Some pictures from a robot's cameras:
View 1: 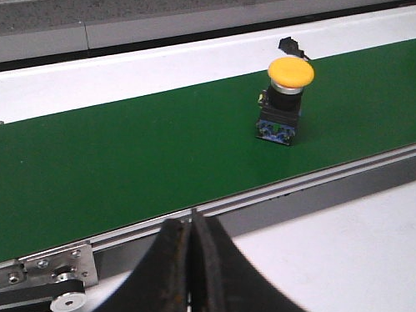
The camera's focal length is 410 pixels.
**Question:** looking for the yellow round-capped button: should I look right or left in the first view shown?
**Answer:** right

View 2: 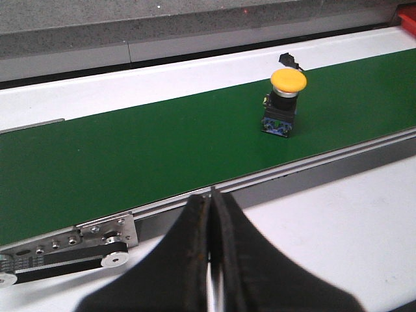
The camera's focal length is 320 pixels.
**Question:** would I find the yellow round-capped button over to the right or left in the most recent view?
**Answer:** right

